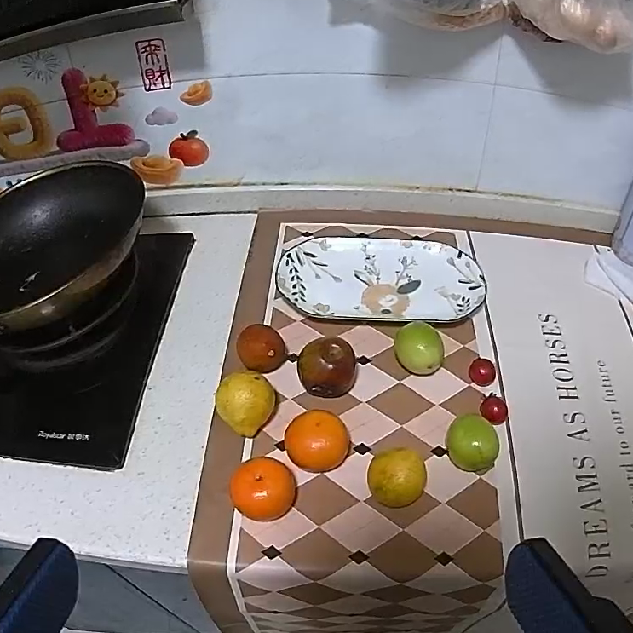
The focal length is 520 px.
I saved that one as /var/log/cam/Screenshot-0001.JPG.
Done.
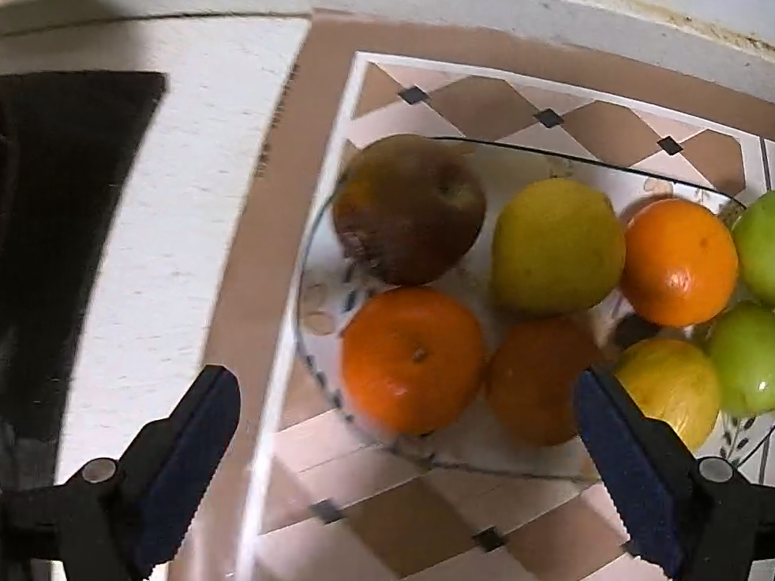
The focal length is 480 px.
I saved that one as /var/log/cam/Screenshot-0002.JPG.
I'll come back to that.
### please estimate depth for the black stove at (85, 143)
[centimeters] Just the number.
28.3

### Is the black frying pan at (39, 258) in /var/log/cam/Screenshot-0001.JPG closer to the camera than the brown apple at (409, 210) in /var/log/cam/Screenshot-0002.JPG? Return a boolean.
False

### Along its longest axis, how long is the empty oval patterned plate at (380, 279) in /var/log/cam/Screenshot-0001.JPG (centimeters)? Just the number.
28.4

